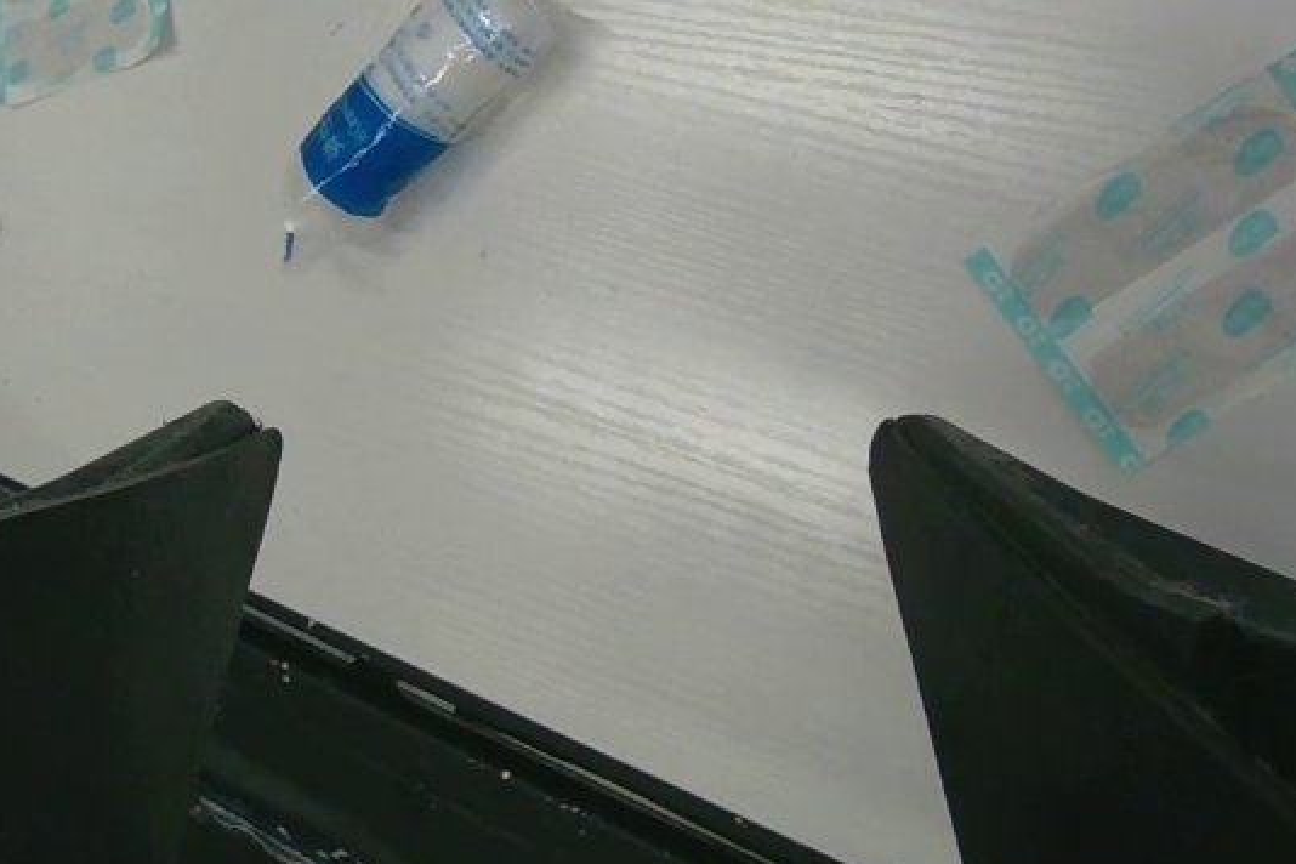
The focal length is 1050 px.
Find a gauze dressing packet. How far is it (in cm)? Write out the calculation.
Location: (1255, 241)
Edge pixels: (1151, 150), (1293, 368)
Apparent size = sqrt((1293 - 1151)^2 + (368 - 150)^2) = 260 px
True size ≈ 6.0 cm
Depth = focal length * true size / apparent size = 1050 * 6.0 / 260 = 24.2 cm
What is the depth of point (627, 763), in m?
0.312
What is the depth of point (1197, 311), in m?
0.248
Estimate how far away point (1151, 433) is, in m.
0.253
